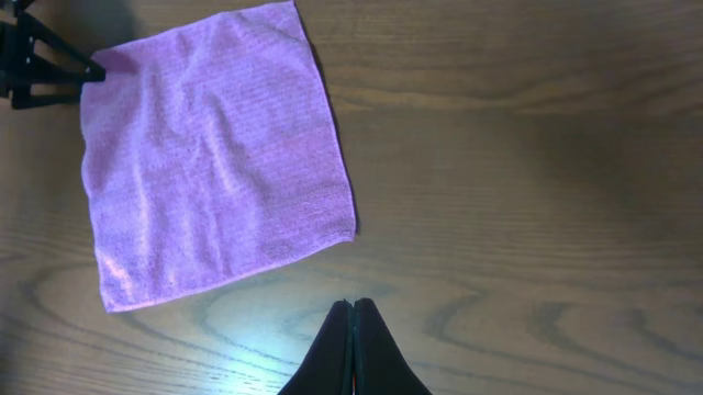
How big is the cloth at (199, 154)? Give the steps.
True size ≈ 29.3 cm
Endpoints: (85, 187), (332, 118)
Apparent size = √((332 − 85)² + (187 − 118)²) = 256 px
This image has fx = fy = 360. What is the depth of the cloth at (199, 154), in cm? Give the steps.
Distance = focal length × true size ÷ apparent size = 360 × 29.3 ÷ 256 = 41.2 cm
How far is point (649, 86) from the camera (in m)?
0.338
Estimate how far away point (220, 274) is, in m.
0.364
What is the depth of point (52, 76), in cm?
34.2
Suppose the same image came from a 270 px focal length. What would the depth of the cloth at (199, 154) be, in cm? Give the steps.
Distance = focal length × true size ÷ apparent size = 270 × 29.3 ÷ 256 = 30.9 cm
